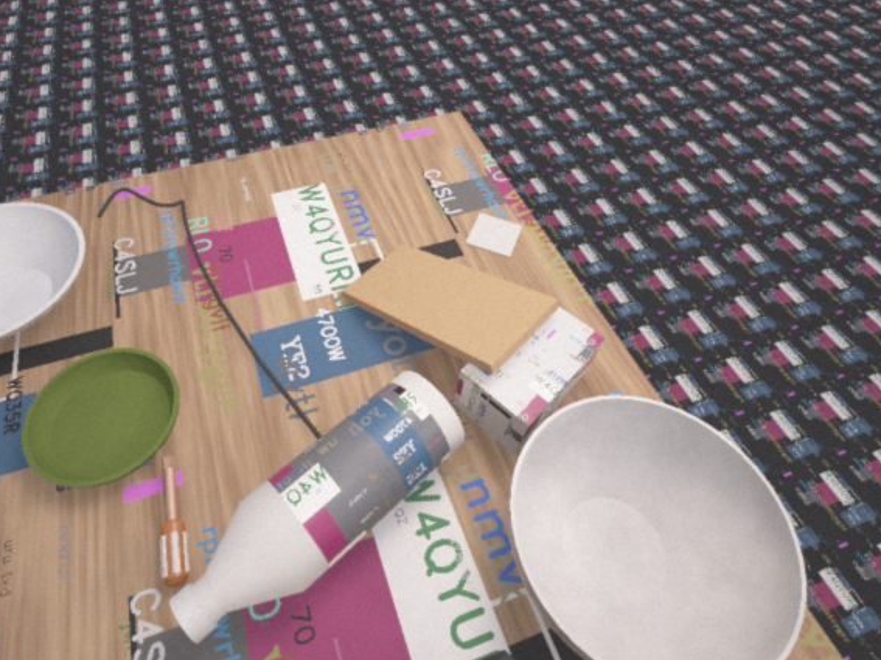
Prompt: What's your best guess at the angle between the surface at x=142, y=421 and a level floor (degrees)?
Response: 0 degrees

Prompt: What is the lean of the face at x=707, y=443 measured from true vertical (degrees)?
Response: 6 degrees

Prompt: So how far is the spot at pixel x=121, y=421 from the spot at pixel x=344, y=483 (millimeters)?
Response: 203 mm

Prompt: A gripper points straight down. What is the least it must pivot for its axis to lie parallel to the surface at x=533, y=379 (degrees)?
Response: 90 degrees

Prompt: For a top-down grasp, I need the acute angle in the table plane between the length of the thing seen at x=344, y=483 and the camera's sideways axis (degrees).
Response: 45 degrees

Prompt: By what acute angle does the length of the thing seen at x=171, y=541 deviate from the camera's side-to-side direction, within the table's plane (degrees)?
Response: 70 degrees

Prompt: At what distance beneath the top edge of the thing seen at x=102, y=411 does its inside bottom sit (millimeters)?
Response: 16 mm

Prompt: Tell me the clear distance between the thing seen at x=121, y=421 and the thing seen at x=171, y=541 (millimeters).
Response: 6 mm

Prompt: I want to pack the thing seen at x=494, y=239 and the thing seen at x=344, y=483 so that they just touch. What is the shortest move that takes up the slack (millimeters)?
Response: 184 mm

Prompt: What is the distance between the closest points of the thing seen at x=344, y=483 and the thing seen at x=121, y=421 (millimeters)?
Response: 84 mm

